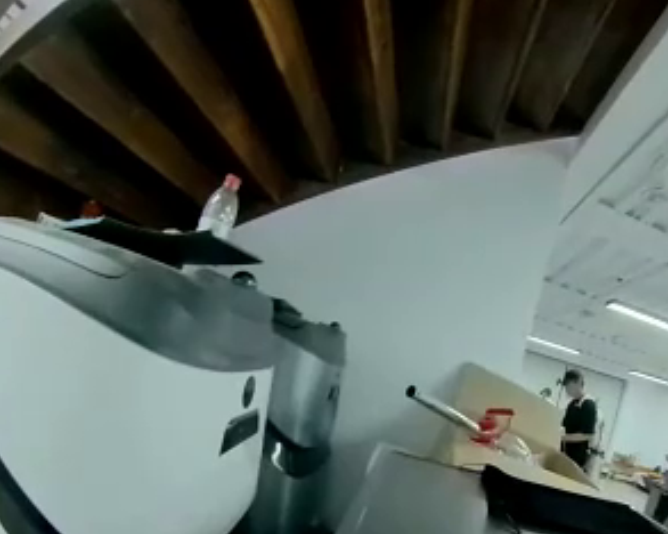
Distance of the spot at (220, 459) from the lens?
about 0.47 metres
please estimate depth for the spot at (603, 345)
about 3.54 metres
How far is it from the spot at (571, 352) over to the spot at (363, 327)?
about 3.80 metres
In terms of distance to the camera, which is greater: the spot at (504, 65) or the spot at (363, 327)?
the spot at (363, 327)
Which is farther away in this picture, the spot at (422, 327) or the spot at (571, 352)?
the spot at (571, 352)
In this picture, how far from the camera is the spot at (413, 83)?
about 1.35 metres
